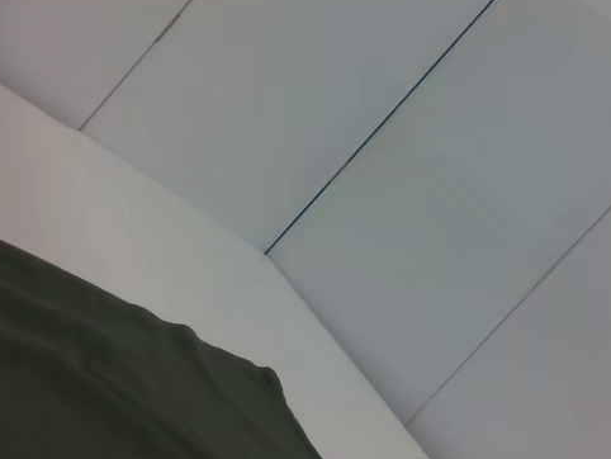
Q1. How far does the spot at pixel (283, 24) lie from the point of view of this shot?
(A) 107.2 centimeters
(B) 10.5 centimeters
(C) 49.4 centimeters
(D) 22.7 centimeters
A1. (A)

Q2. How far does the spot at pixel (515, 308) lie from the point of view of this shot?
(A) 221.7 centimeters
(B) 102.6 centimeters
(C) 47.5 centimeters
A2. (B)

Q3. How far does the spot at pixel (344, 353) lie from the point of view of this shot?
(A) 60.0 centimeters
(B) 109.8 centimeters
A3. (B)

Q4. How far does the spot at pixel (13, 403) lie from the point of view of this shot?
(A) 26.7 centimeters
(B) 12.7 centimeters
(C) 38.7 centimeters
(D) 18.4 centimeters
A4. (C)

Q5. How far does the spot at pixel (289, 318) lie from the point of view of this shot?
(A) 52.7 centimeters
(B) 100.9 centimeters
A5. (B)

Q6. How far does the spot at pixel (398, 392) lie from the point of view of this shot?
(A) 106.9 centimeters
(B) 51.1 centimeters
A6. (A)

